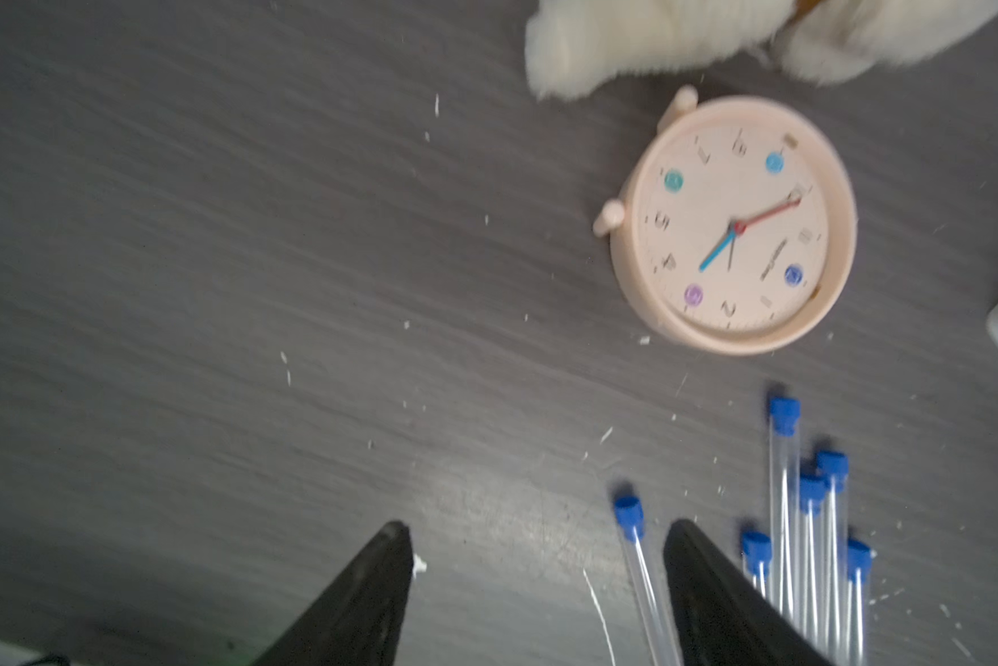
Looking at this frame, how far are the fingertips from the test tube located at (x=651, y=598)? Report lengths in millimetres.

168

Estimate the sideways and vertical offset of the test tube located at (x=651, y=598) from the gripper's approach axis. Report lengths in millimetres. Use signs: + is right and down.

(71, 137)

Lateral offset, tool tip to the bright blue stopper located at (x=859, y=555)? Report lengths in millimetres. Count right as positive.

198

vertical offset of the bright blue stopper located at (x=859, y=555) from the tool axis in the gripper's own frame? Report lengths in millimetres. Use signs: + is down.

125

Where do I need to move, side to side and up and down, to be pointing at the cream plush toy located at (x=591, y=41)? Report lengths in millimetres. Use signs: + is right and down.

(29, -120)

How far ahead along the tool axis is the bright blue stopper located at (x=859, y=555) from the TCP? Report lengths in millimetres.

82

